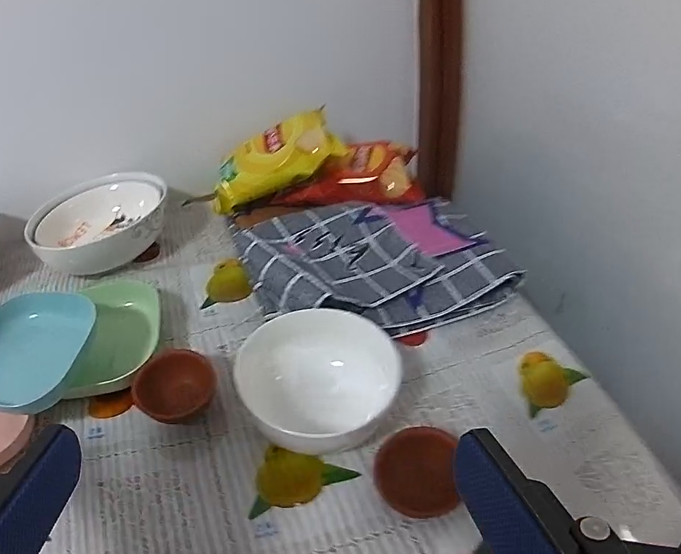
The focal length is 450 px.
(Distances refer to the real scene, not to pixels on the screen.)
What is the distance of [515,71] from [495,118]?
0.289 feet

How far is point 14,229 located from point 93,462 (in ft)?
1.512

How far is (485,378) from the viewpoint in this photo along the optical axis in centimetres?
39.1

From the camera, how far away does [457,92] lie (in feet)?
2.209

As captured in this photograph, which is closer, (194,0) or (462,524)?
(462,524)

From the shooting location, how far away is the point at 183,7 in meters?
0.508

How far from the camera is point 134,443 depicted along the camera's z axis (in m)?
0.324

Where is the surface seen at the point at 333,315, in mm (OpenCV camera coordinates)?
(-6, 32, 370)

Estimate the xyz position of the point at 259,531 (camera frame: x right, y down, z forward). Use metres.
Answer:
(-0.051, 0.177, 0.274)

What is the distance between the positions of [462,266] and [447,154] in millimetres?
348

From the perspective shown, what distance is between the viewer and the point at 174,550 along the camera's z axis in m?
0.255

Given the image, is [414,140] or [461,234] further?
[414,140]

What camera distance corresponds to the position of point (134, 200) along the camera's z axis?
0.575m

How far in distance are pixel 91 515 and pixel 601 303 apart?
23.54 inches

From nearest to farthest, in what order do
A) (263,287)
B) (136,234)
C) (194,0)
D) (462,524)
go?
(462,524), (263,287), (136,234), (194,0)

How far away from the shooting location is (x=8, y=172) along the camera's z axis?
20.31 inches

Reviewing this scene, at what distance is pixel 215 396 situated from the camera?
14.52 inches

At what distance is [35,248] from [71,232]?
11.0cm

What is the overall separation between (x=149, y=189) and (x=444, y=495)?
51.0cm

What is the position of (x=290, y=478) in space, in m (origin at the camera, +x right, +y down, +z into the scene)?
(-0.034, 0.150, 0.311)

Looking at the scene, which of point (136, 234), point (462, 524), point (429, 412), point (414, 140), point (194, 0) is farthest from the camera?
point (414, 140)

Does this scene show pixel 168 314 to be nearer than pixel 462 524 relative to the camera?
No

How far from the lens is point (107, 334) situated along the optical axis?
414 mm
